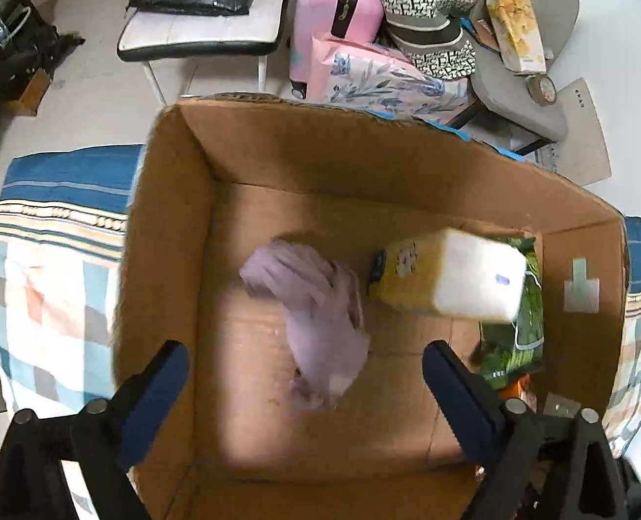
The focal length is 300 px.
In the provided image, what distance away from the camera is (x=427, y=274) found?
0.461 ft

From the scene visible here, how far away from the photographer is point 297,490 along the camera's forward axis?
187 millimetres

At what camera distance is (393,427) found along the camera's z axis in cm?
21.4

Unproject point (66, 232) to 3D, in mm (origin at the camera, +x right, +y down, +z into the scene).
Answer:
(-205, -22, 179)

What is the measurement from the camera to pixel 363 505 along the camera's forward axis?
17.1cm

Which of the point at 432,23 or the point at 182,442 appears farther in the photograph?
the point at 432,23

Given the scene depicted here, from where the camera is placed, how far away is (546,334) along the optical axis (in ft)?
0.762

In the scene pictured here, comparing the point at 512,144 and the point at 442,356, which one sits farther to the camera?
the point at 512,144

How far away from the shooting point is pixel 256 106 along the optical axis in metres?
0.108

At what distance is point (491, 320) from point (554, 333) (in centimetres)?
16.6

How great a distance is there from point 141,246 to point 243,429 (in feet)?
0.521

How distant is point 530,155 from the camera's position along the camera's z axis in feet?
2.852

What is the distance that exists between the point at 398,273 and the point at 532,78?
0.920m

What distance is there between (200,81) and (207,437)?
1.118 metres

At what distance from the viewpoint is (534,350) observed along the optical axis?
0.607ft

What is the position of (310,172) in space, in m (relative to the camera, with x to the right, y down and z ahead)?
(-0.005, -0.052, 0.176)

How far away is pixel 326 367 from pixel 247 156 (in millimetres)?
127

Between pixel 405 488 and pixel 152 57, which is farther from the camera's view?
pixel 152 57

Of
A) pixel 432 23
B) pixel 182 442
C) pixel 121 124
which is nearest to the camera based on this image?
pixel 182 442

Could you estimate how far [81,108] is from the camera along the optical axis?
2.710 ft

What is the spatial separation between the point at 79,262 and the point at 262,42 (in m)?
0.608

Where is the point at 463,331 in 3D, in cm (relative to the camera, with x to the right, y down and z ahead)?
(12.0, 6.0, 22.9)

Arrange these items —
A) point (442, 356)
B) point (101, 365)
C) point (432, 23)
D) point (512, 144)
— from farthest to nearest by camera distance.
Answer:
point (512, 144)
point (432, 23)
point (101, 365)
point (442, 356)
